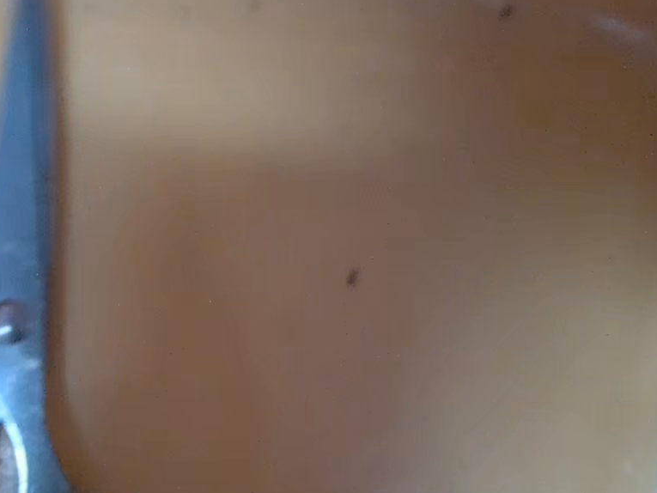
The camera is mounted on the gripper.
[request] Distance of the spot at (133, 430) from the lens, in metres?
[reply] about 0.080m
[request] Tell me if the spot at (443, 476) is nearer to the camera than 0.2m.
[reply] yes
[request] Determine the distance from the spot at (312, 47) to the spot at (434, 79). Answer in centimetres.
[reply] about 1.6cm
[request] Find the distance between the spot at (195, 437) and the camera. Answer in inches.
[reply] about 3.3in
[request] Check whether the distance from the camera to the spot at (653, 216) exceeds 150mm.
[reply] no
